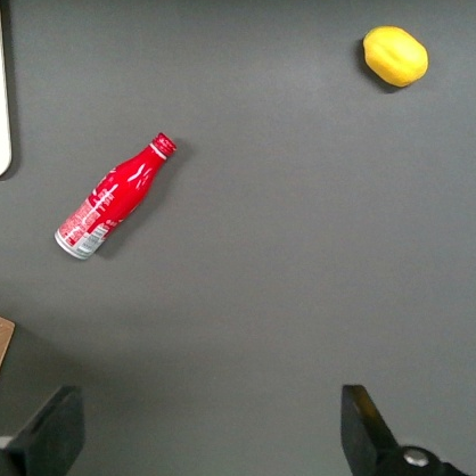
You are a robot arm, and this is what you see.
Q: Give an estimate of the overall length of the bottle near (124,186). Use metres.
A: approx. 0.183 meters
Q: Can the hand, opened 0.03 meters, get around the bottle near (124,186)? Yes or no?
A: no
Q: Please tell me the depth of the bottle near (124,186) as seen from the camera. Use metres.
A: approx. 0.518 meters
